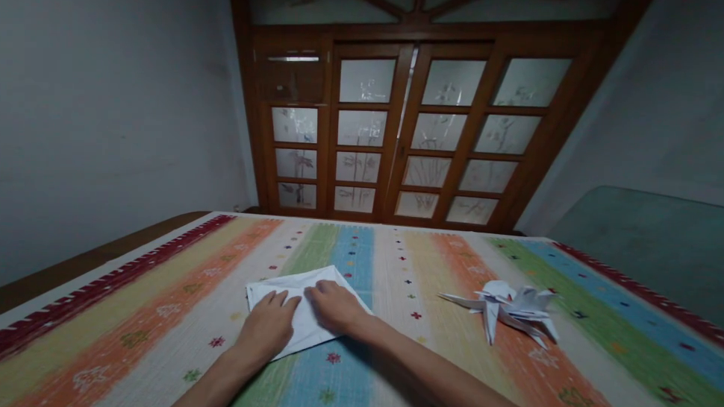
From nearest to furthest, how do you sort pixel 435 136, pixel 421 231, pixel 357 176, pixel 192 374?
1. pixel 192 374
2. pixel 421 231
3. pixel 435 136
4. pixel 357 176

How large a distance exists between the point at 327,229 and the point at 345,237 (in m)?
0.102

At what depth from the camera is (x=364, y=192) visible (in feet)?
8.165

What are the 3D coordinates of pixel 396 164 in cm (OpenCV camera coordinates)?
(31.0, -46.6, 227.1)

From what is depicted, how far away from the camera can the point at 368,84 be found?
1.946m

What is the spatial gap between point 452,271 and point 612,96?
2.127m

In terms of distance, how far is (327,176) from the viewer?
2.370m

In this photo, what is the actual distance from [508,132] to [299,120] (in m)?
1.723

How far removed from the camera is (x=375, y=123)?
6.996 feet

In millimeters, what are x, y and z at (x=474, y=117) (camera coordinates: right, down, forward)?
(872, -888, 2046)

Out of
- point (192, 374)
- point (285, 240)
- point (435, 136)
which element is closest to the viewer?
point (192, 374)

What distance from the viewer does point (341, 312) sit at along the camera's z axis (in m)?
0.365

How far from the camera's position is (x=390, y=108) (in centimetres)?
205.3

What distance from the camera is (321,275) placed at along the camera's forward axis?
1.747 ft

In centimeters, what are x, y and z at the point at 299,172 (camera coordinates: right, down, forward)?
(-64.1, -41.5, 235.0)

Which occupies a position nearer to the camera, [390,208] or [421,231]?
[421,231]

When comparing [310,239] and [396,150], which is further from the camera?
[396,150]

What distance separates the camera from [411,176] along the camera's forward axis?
2343 mm

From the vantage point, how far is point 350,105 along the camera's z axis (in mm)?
2060

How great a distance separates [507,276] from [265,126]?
7.487 feet

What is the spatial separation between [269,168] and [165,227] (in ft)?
5.515

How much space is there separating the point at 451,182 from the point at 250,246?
2135 mm
